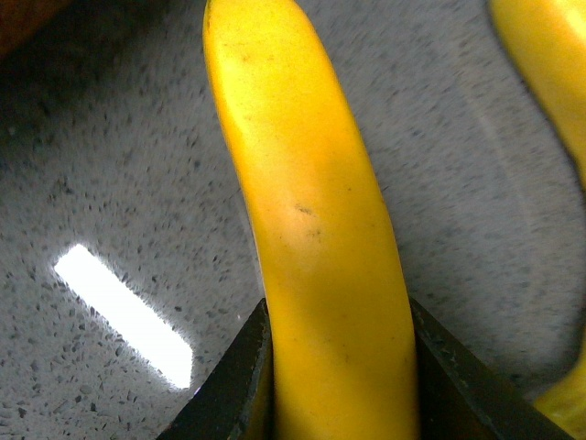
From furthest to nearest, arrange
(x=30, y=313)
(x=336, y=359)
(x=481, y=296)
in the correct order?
(x=481, y=296)
(x=30, y=313)
(x=336, y=359)

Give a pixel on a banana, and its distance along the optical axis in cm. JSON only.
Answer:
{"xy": [301, 210], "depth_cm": 7.5}

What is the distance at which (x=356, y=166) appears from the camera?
81mm

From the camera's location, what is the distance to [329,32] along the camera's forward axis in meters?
0.17

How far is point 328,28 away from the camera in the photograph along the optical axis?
0.548 feet

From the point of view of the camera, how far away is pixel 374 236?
3.08 inches

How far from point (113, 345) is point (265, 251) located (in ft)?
0.25

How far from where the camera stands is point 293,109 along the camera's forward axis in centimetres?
7.9

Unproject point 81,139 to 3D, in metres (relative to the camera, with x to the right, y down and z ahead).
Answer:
(-0.077, -0.031, 0.132)

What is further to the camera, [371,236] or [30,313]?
[30,313]

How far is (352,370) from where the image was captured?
71 millimetres

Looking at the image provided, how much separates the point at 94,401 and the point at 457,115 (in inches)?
7.26

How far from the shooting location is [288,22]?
0.09m

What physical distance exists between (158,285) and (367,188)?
0.277ft

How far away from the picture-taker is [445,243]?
154 millimetres

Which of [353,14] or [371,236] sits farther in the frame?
[353,14]

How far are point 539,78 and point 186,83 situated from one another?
0.15 metres

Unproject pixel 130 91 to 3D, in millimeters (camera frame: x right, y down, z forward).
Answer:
(-62, -51, 138)
